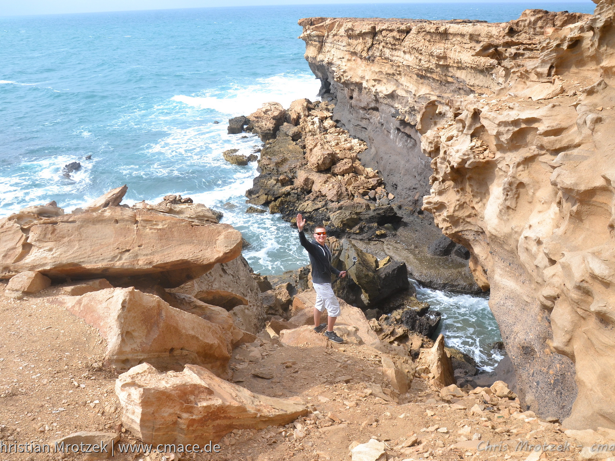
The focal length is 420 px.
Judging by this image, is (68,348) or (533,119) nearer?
(68,348)

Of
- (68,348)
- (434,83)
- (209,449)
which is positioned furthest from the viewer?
(434,83)

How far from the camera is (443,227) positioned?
30.1 feet

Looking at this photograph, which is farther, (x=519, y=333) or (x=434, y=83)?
(x=434, y=83)

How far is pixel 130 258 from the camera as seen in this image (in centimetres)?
603

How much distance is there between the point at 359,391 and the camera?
16.9ft

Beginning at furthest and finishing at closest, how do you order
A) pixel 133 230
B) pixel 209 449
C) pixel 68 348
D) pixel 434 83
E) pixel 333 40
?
1. pixel 333 40
2. pixel 434 83
3. pixel 133 230
4. pixel 68 348
5. pixel 209 449

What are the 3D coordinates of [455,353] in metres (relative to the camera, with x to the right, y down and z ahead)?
(3.52, 2.93, 10.08)

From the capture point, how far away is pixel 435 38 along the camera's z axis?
15391mm

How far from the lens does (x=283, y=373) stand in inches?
218

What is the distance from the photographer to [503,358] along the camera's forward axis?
8.85m

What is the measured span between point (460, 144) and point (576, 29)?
2.44m

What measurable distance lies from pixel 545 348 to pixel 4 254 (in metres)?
7.56

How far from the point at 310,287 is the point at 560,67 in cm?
781

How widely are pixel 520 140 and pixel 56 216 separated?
7110mm

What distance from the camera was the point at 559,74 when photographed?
700 centimetres

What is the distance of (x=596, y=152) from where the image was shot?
196 inches

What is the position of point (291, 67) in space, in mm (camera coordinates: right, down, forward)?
(-1901, -19021, 49614)

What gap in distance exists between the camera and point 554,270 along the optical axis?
5142 millimetres

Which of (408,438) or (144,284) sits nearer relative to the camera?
(408,438)

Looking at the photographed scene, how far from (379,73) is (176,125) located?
17.4 metres

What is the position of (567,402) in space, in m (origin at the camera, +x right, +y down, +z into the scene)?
(3.25, 2.15, 5.29)

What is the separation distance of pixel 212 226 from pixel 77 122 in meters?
31.6
